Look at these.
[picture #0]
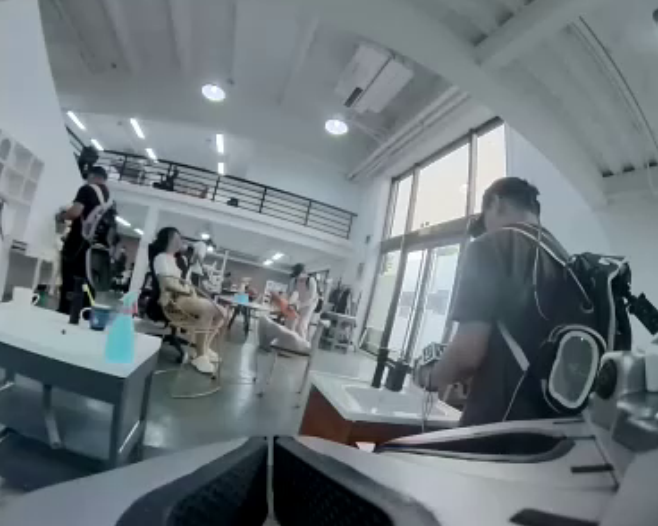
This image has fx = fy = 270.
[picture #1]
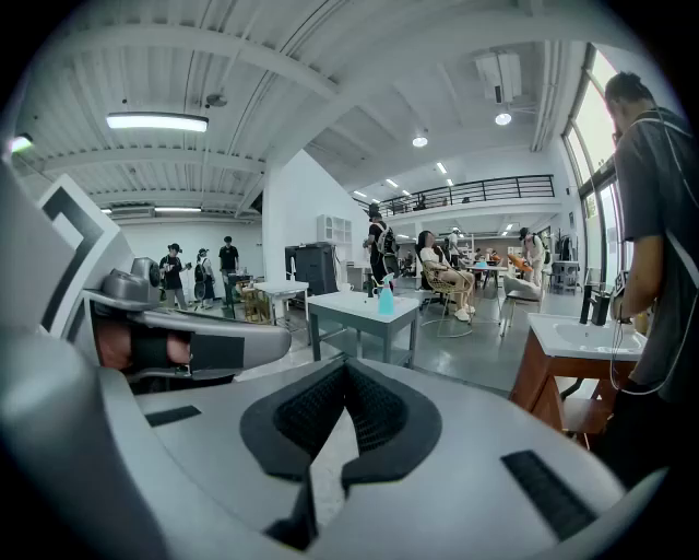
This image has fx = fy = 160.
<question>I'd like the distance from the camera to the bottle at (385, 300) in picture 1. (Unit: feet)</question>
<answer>roughly 2.6 feet</answer>
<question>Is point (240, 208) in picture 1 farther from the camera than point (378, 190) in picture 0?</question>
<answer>no</answer>
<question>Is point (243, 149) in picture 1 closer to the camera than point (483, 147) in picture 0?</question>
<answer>yes</answer>
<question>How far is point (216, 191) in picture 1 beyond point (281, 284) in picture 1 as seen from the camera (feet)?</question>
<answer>roughly 3.5 feet</answer>
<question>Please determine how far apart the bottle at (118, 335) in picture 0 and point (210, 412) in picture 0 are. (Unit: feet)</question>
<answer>roughly 3.4 feet</answer>
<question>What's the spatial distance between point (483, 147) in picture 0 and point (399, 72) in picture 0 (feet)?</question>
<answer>roughly 6.3 feet</answer>
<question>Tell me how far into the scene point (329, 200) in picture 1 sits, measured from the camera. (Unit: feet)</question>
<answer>roughly 12.8 feet</answer>
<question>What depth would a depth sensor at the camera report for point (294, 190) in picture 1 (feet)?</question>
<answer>roughly 10.3 feet</answer>
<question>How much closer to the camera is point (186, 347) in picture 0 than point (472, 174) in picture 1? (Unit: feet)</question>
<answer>7.3 feet</answer>
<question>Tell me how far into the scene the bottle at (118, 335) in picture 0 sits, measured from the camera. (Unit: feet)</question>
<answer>roughly 1.8 feet</answer>
